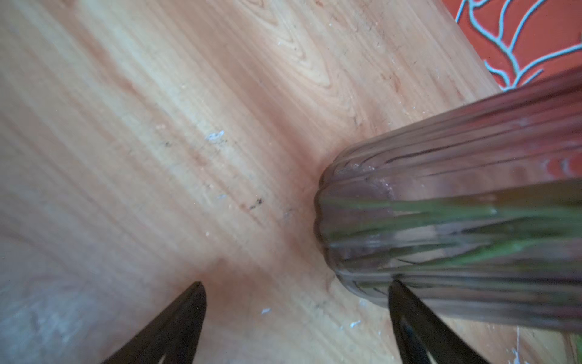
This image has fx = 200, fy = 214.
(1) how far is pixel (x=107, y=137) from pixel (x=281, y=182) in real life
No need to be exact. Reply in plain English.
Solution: They're about 10 cm apart.
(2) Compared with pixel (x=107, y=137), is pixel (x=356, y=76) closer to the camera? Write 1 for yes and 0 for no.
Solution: 0
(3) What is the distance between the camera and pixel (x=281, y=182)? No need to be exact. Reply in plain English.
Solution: It's roughly 14 cm from the lens.
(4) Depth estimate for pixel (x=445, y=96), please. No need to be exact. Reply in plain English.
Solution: Somewhere near 27 cm.
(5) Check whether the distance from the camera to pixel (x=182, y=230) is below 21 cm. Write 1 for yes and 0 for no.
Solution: 1
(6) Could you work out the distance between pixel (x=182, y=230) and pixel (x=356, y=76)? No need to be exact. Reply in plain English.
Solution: Best guess: 20 cm.
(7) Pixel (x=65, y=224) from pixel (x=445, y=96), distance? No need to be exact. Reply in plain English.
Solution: The distance is about 37 cm.
